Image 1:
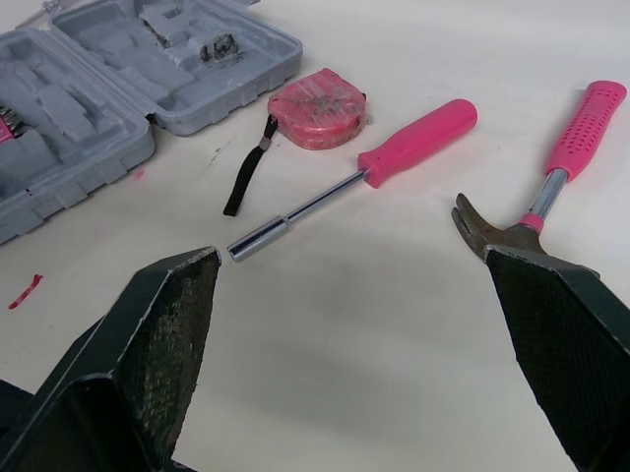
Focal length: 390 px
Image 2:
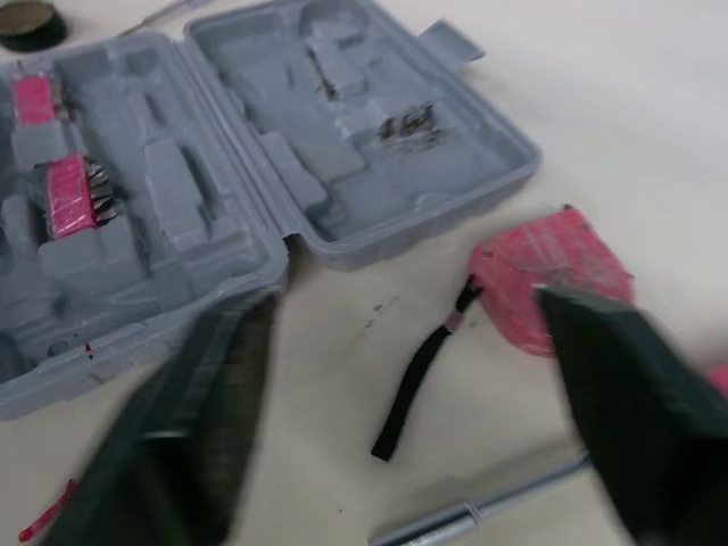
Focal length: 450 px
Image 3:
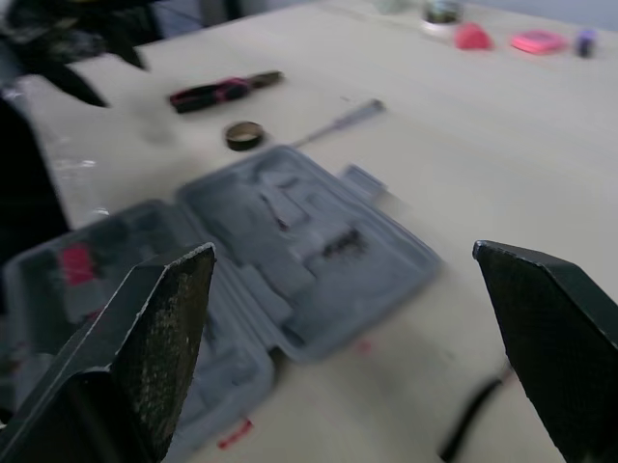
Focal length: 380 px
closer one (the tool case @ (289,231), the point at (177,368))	The point at (177,368).
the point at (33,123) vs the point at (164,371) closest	The point at (164,371).
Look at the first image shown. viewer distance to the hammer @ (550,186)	21 cm.
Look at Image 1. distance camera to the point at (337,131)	24 cm.
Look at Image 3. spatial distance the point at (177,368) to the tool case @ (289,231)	21 cm.
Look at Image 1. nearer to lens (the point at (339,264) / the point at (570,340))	The point at (570,340).
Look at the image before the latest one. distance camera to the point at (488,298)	18 cm.
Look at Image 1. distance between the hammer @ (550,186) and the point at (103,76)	29 cm.
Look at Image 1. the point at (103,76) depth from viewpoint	27 cm.
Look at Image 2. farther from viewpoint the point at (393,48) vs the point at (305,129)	The point at (393,48).
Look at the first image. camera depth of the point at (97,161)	21 cm.
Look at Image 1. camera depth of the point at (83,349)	6 cm.
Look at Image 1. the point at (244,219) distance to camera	21 cm.
